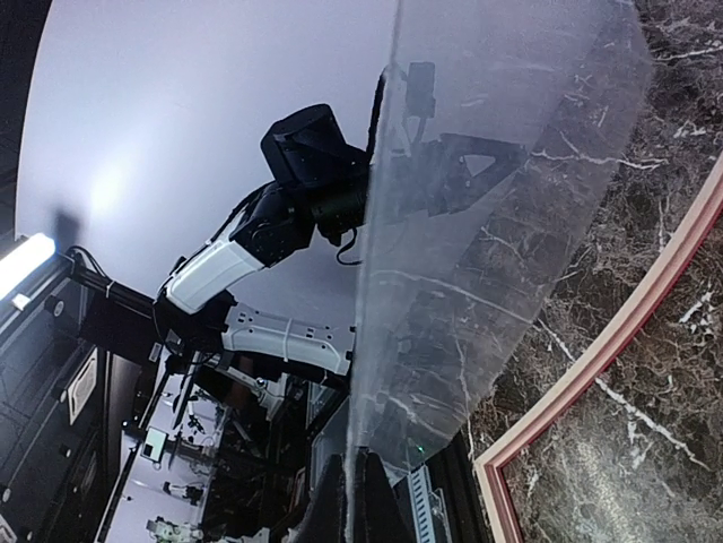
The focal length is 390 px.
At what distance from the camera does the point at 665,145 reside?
31.8 cm

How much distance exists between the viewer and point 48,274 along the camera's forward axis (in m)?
0.61

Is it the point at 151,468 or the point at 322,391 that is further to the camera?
the point at 151,468

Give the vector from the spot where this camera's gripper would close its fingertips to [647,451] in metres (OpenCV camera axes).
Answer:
(0.247, 0.098, 0.140)

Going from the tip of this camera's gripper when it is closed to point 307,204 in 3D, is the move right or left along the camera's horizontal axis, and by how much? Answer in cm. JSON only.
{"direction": "left", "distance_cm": 4.3}

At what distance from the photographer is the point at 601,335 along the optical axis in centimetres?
31.6

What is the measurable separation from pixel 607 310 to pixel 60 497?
17.767 feet

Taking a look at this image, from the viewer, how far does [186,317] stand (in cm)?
51.4

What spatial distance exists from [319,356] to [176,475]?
3.37 m

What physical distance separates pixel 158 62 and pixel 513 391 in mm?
735

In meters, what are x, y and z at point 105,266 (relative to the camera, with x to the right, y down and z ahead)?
(-0.535, -0.012, 0.729)

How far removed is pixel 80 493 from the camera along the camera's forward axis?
3.61 m

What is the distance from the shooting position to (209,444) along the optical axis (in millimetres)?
3295

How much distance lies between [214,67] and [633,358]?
69.8cm

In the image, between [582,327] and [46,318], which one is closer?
[582,327]

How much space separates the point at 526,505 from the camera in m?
0.32

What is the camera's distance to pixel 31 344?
128.19 inches

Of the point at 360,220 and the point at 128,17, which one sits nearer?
the point at 360,220

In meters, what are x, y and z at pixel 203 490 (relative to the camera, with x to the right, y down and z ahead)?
(-1.338, 1.979, 2.966)

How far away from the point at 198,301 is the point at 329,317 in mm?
365

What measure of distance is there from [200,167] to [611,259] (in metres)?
0.65

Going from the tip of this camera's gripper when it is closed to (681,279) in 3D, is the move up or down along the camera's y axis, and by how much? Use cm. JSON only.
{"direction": "up", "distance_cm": 4.5}

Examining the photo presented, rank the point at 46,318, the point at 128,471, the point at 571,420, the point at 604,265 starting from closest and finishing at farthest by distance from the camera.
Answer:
the point at 571,420 < the point at 604,265 < the point at 128,471 < the point at 46,318

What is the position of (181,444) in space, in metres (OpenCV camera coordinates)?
(-1.589, 1.605, 3.145)

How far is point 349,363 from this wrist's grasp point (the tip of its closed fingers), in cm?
45.6

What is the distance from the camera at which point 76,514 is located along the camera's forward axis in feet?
10.98

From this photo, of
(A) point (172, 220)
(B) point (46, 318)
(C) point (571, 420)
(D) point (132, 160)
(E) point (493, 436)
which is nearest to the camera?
(C) point (571, 420)
